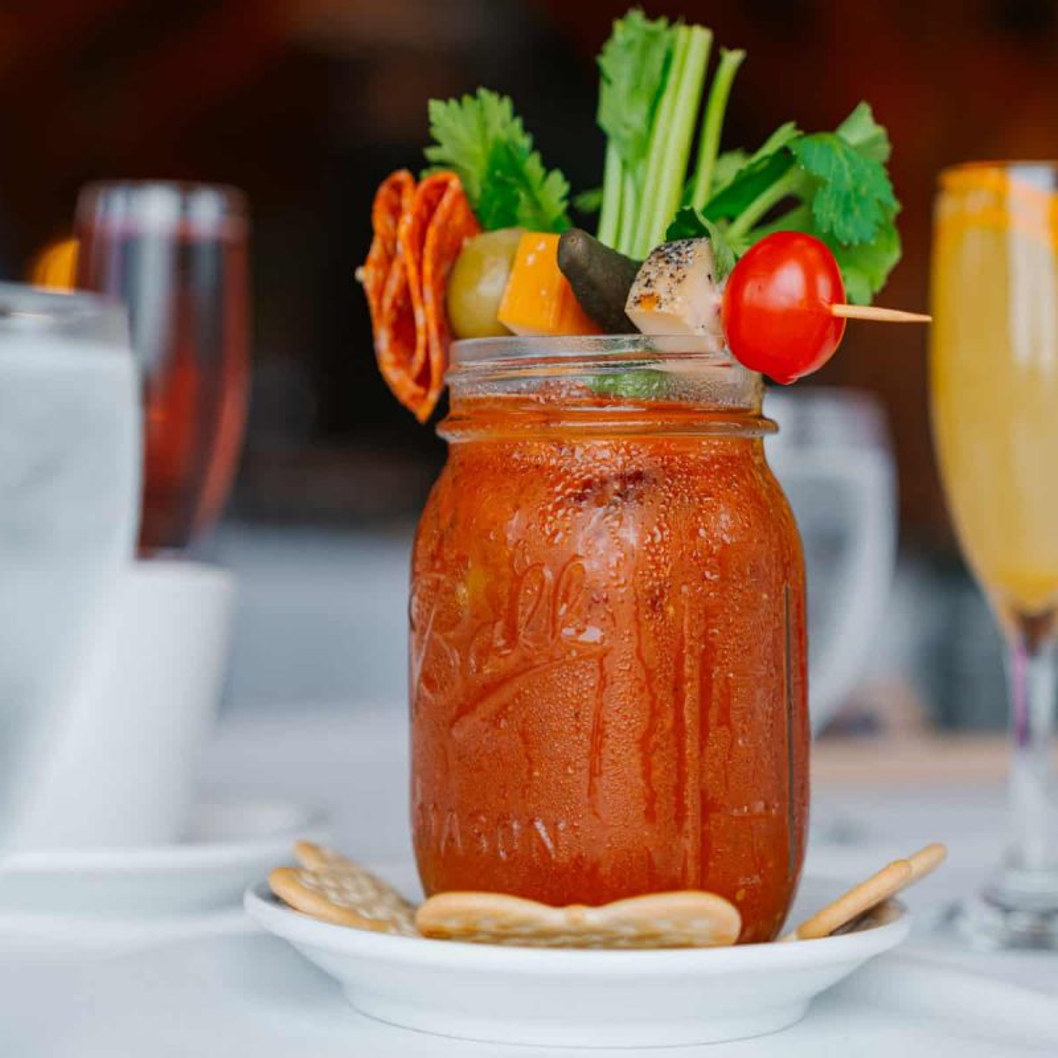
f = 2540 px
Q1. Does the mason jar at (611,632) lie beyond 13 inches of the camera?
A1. Yes.

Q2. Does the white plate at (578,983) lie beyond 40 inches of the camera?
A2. No.

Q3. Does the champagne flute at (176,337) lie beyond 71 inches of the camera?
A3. No.

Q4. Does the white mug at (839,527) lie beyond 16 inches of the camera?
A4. Yes.

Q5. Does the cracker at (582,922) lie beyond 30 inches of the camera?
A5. No.

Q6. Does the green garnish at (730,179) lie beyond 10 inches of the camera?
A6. Yes.

